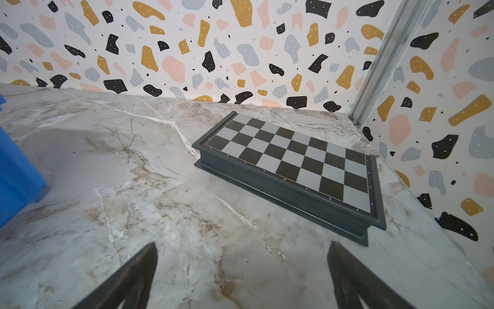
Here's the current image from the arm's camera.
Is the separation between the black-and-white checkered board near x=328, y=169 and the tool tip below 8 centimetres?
Nope.
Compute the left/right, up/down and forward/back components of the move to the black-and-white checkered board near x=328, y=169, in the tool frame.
Right: 11.8 centimetres, down: 3.6 centimetres, forward: 13.7 centimetres.
